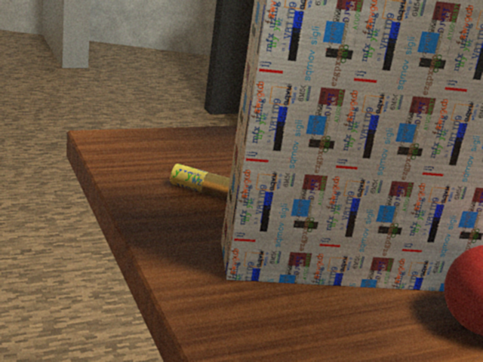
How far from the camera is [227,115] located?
3261 mm

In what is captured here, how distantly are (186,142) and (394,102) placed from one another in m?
0.302

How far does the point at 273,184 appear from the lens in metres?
0.464

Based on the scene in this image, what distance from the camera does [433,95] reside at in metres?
0.448

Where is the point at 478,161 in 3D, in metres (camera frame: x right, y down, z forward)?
(0.158, -0.013, 0.472)

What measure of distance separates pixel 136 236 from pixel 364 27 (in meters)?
0.229

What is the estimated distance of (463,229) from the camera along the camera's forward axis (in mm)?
495

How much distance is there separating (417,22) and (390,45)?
21 millimetres

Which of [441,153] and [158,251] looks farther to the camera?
[158,251]

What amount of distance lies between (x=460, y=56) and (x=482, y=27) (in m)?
0.021

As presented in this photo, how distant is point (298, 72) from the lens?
0.432 m

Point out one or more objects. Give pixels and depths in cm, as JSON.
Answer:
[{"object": "battery", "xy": [200, 181], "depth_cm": 60.1}]

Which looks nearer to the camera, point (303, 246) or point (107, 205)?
point (303, 246)

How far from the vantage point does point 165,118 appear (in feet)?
10.217

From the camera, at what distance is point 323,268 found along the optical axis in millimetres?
497

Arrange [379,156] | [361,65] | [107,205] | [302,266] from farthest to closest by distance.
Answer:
[107,205], [302,266], [379,156], [361,65]

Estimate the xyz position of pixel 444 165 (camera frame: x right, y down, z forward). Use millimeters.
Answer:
(135, -10, 471)

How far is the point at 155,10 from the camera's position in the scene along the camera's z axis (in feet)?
13.144
